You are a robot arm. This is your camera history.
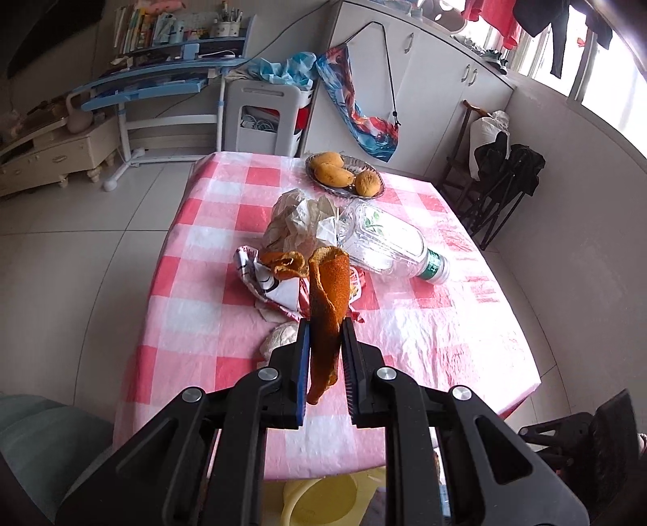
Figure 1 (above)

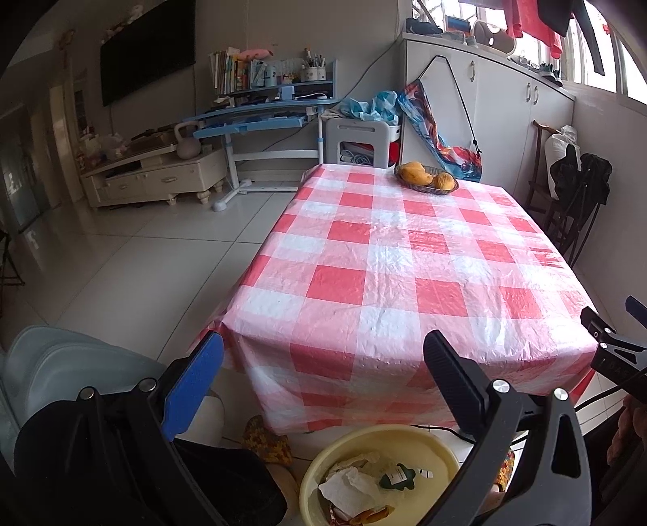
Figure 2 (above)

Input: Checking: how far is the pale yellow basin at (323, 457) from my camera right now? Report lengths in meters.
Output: 0.252
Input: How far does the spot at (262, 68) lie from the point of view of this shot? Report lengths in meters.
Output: 1.138
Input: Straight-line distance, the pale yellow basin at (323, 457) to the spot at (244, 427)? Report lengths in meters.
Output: 0.329
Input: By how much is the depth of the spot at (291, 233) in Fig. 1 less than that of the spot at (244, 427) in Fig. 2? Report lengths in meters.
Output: 0.222
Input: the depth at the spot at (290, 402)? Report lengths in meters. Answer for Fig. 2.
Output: 0.291
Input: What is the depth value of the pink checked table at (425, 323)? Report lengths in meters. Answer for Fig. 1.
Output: 0.273
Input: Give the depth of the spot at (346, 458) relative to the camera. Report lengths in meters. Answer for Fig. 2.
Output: 0.354
